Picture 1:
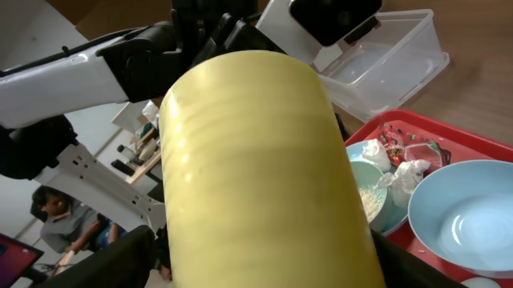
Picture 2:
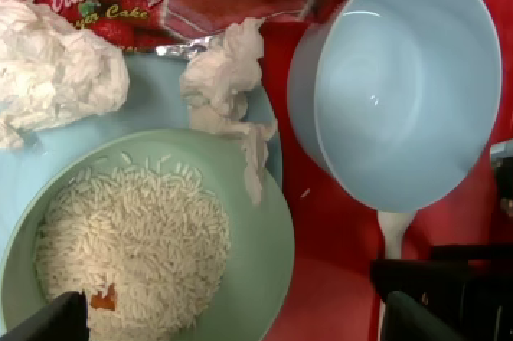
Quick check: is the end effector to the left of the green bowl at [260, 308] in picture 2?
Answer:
Yes
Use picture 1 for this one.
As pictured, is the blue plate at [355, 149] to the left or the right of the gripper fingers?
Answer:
Right
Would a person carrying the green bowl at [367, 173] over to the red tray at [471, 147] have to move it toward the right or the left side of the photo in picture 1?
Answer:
Right
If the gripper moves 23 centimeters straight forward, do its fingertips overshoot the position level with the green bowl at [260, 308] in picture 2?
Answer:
Yes
